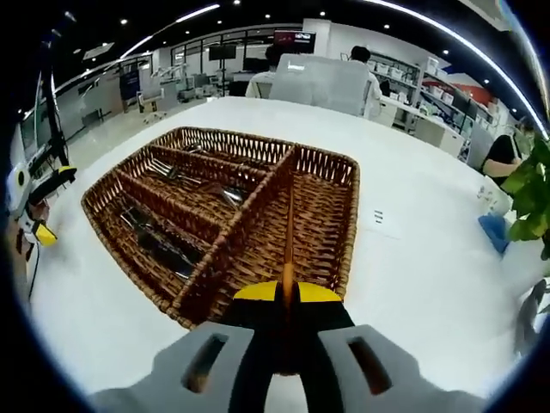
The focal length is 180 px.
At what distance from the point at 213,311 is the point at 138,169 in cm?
28.0

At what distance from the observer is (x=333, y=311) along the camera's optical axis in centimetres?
7.3

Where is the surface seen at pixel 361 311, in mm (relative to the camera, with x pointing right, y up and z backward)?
(72, -104, -137)

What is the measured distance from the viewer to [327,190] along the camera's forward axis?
0.25 metres

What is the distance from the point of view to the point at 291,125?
1.546 feet

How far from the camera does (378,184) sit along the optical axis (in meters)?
0.29

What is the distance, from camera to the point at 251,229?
0.608ft

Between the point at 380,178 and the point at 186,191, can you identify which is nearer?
the point at 186,191

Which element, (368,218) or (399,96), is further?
(399,96)

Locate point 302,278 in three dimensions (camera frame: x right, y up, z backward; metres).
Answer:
(0.016, -0.071, -0.156)

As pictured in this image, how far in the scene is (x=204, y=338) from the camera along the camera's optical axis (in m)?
0.05

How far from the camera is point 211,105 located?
0.64m

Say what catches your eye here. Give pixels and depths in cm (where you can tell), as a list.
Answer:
- woven brown wicker tray (347,225): 15.5 cm
- slim brown-handled utensil (288,249)

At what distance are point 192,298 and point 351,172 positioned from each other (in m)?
0.23

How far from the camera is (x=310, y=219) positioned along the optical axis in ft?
0.69

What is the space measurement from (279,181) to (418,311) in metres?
0.23

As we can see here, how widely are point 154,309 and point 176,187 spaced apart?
175 mm
